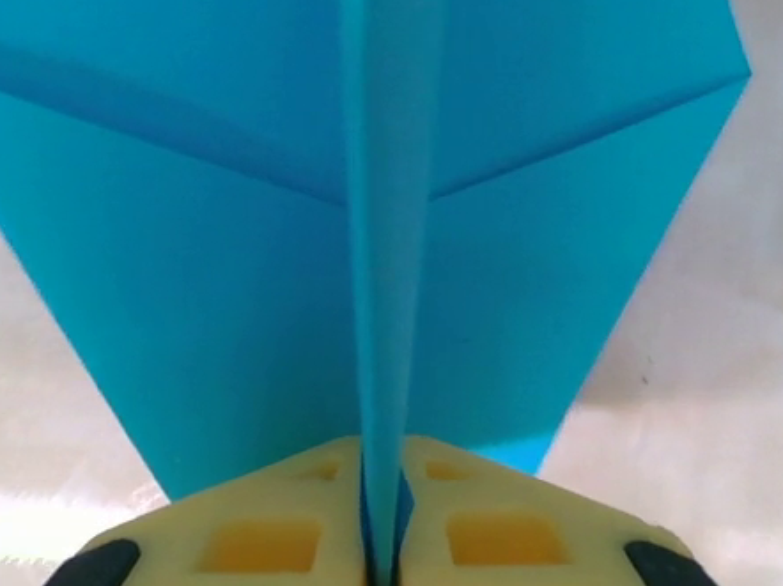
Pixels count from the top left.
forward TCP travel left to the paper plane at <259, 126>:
1.2 cm
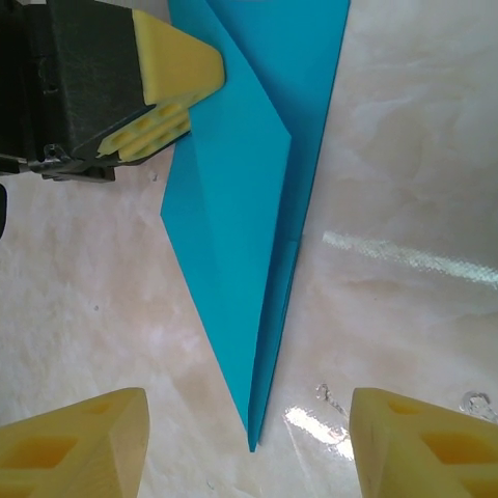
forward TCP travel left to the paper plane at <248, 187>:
9.4 cm
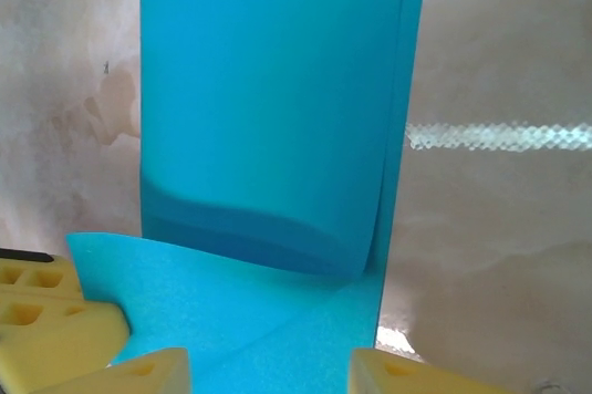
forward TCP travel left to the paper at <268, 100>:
4.5 cm
